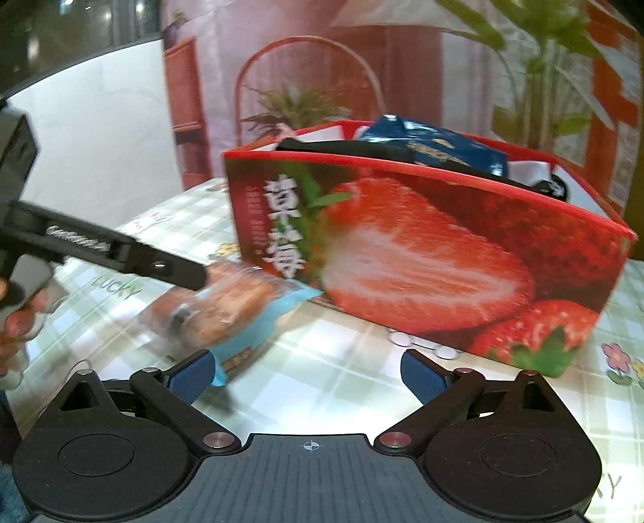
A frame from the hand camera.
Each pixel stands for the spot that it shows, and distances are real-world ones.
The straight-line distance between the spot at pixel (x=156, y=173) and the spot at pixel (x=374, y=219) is one thousand one hundred one millimetres.
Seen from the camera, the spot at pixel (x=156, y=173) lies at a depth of one thousand ten millimetres.
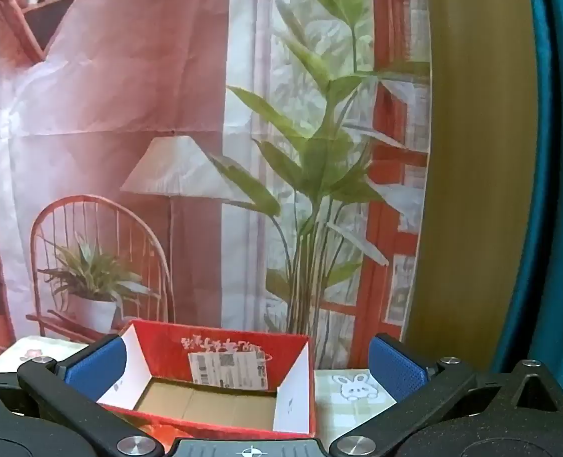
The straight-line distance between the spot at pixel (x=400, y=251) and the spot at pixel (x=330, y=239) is one hundred forty-two millimetres.
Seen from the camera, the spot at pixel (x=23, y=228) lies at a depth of eight hundred four millimetres.
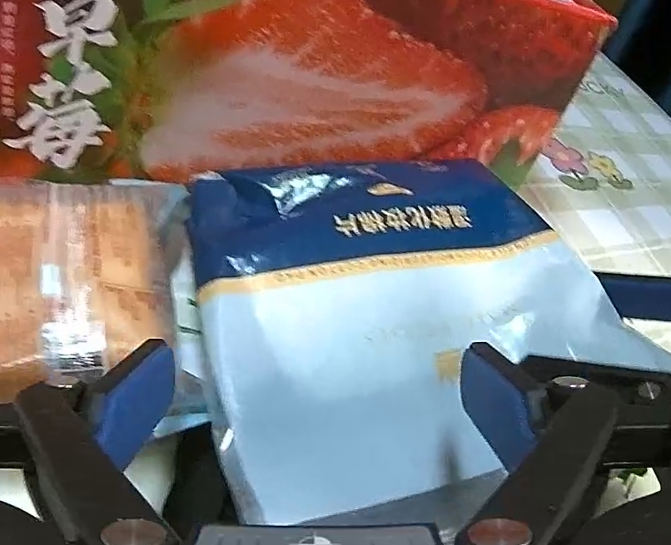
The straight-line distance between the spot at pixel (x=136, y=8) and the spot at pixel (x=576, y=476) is one hundred eighty-nine millimetres.
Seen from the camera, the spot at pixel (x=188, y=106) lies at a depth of two hundred twenty-nine millimetres.
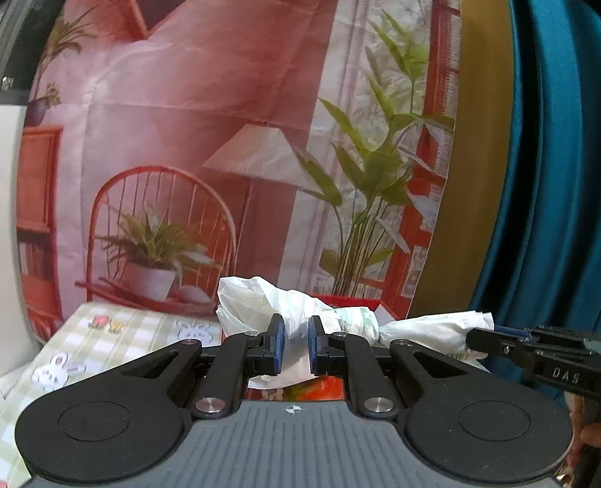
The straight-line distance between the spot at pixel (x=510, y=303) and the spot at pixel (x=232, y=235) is seven hundred ninety millimetres.
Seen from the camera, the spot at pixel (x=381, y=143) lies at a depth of six hundred forty millimetres.
